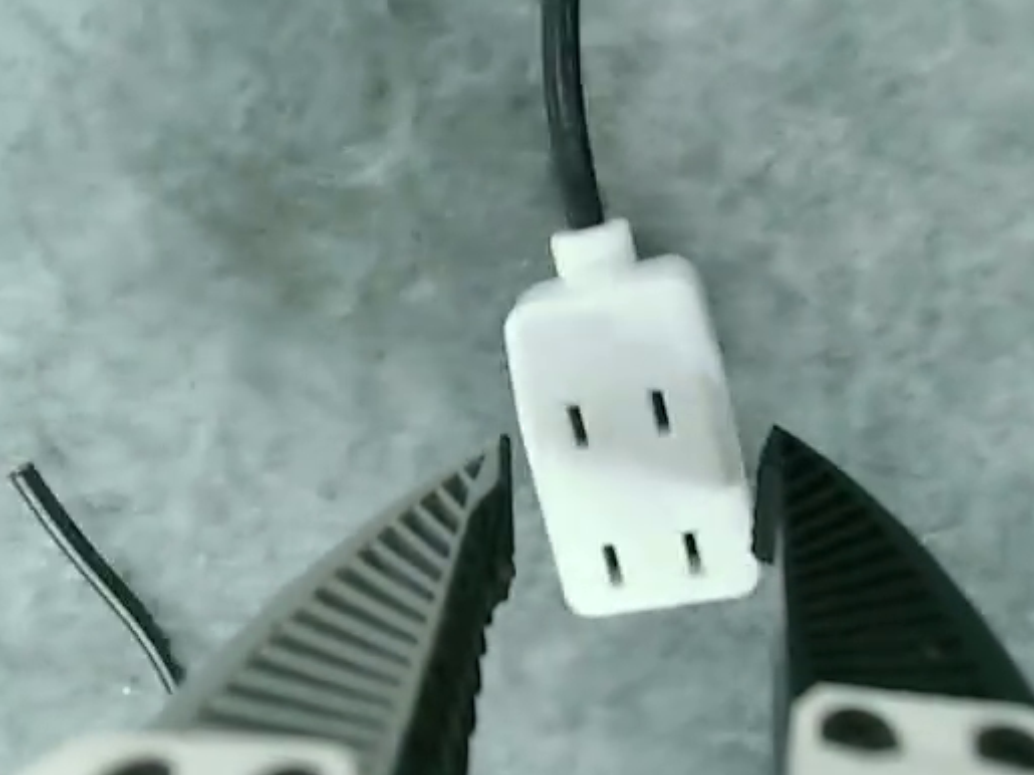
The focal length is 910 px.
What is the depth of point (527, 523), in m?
0.150
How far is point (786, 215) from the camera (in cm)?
12.7
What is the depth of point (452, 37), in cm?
11.9
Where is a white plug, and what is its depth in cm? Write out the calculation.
Pixel: (627, 428)
Edge pixels: (587, 230), (664, 606)
Span in the image = √((664 - 587)² + (606 - 230)²) = 384 px
Physical span ≈ 5.0 cm
Distance from the camera = focal length · physical span / span in the image = 910 · 5.0 / 384 = 11.8 cm
